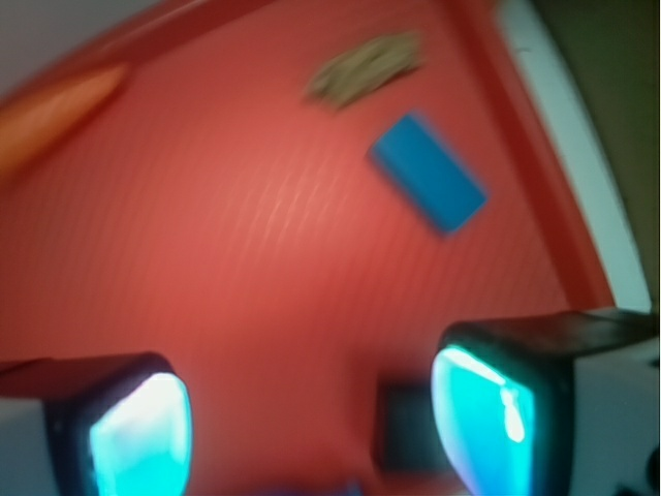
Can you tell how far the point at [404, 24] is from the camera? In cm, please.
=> 18.8 centimetres
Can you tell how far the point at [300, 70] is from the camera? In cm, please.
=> 19.0 centimetres
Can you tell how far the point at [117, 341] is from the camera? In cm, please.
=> 19.1 centimetres
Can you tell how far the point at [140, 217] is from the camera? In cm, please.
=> 19.0 centimetres
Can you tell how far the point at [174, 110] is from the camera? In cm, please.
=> 18.9 centimetres
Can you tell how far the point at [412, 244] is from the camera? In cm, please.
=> 19.0 centimetres
